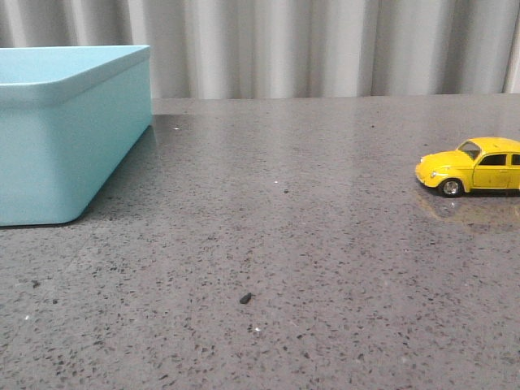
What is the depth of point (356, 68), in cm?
70.4
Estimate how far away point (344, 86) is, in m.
0.717
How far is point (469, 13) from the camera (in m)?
0.728
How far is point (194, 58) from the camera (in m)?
0.743
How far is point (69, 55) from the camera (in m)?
0.528
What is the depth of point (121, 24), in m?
0.778
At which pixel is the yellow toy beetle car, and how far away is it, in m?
(477, 162), 0.315 m
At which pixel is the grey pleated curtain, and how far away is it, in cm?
(200, 49), 71.0 cm
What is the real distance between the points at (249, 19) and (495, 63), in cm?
44.3
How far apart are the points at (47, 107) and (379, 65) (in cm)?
67.3
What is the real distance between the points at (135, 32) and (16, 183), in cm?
50.9
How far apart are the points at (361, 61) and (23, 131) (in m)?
0.594
